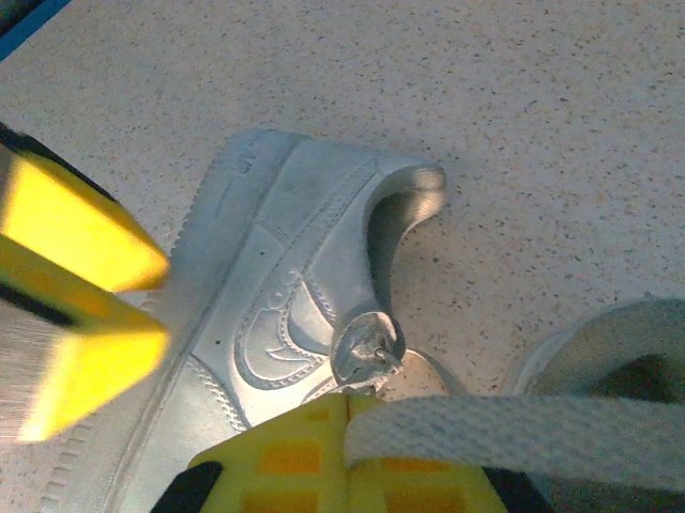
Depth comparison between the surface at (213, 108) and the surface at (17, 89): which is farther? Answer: surface at (17, 89)
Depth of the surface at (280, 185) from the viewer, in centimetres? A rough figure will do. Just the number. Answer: 20
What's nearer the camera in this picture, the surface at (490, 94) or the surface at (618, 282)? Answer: surface at (618, 282)
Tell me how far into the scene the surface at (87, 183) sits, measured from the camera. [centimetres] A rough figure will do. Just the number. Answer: 17
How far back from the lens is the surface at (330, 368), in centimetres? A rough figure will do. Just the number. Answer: 17
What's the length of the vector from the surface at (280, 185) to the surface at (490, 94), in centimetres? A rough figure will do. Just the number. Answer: 17
